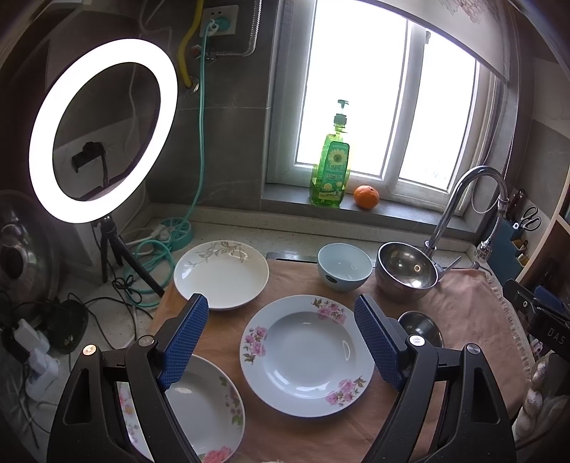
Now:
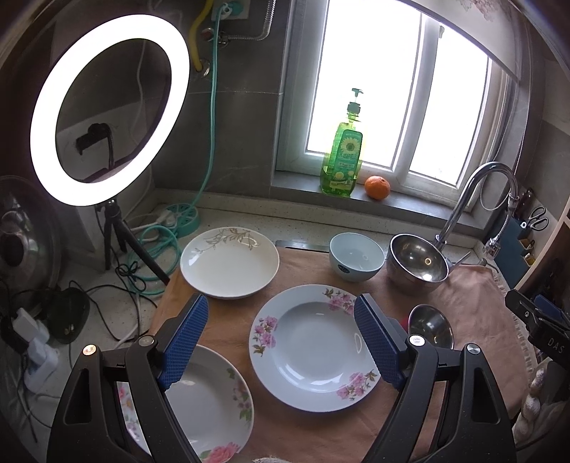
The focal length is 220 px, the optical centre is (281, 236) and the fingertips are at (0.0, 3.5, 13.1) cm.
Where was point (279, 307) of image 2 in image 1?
[269, 317]
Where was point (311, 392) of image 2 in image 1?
[301, 398]
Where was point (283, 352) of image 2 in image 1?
[273, 360]
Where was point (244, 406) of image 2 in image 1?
[236, 411]
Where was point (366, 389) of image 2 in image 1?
[354, 395]
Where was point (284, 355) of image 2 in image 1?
[274, 364]
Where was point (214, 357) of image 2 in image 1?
[208, 365]
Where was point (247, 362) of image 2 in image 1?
[238, 370]
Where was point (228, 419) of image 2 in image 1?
[222, 423]
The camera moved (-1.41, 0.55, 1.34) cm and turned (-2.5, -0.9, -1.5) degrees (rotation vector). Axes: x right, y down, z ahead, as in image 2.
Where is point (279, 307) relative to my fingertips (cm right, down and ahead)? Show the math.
In image 1: (269, 317)
Lens distortion: small
Corrected for the turn = (269, 317) rotated by (2.5, 0.9, 1.5) degrees = (271, 306)
Shift in x = 271 - 279 = -8 px, too small to triangulate
Depth: about 31.8 cm
Right of the camera: about -0.2 cm
Down from the camera: about 10.7 cm
Offset = (right, down, depth) - fingertips = (-0.2, 10.7, 31.8) - (0.0, 3.5, 13.1) = (-0.2, 7.2, 18.7) cm
Between the fingers? no
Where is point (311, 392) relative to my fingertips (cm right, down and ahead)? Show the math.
In image 1: (301, 398)
Lens distortion: too large to triangulate
Depth: about 22.8 cm
Right of the camera: about 3.9 cm
Down from the camera: about 20.1 cm
Offset = (right, down, depth) - fingertips = (3.9, 20.1, 22.8) - (0.0, 3.5, 13.1) = (3.9, 16.6, 9.7) cm
Between the fingers? no
